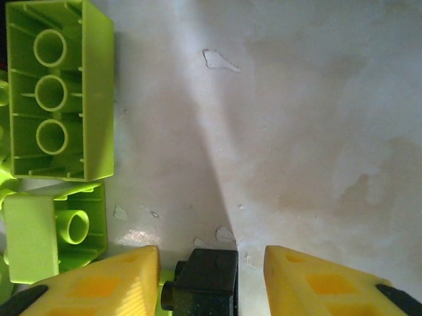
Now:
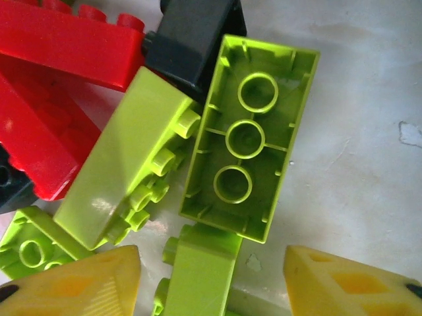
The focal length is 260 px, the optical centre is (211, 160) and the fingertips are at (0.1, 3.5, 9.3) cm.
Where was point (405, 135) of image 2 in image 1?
[210, 60]
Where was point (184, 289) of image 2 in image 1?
[19, 239]
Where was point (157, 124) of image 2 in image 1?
out of view
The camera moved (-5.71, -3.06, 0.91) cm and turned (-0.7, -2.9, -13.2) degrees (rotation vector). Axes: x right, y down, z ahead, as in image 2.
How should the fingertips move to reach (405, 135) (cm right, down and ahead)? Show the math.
Match in image 1: (210, 60)
Lens distortion: small
Without the rotation = (210, 60) rotated by (0.7, 2.9, 13.2) degrees = (247, 60)
Shift in x = 247 − 405 = -158 px
Pixels from centre = 247 − 211 = 36 px
Depth = (focal length × move right − pixels from centre × move ahead) ÷ shift = (260 × (-5.71) − 36 × 0.91) ÷ (-158) = (-1484.6 − 32.76) ÷ (-158) = -1517.36 ÷ (-158) = 9.6 cm
Right of the camera ≈ 7.3 cm
Down from the camera ≈ -1.0 cm
Offset = (right, down, depth) − fingertips = (7.3, -1.0, 9.6) − (0.1, 3.5, 9.3) = (7.2, -4.5, 0.3) cm
Is that point where the fingertips would close? no
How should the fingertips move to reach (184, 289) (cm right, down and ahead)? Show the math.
Match in image 1: (19, 239)
Lens distortion: small
Without the rotation = (19, 239) rotated by (0.7, 2.9, 13.2) degrees = (27, 190)
Shift in x = 27 − 184 = -157 px
Pixels from centre = 27 − 211 = -184 px
Depth = (focal length × move right − pixels from centre × move ahead) ÷ shift = (260 × (-5.71) − (-184) × 0.91) ÷ (-157) = (-1484.6 − (-167.44)) ÷ (-157) = -1317.16 ÷ (-157) = 8.4 cm
Right of the camera = (x − centre x) × depth ÷ focal length = (184 − 211) × 8.4 ÷ 260 = -0.9 cm
Down from the camera = (y − centre y) × depth ÷ focal length = (289 − 160) × 8.4 ÷ 260 = 4.2 cm
Offset = (right, down, depth) − fingertips = (-0.9, 4.2, 8.4) − (0.1, 3.5, 9.3) = (-1.0, 0.7, -0.9) cm
Is that point where the fingertips would close? yes
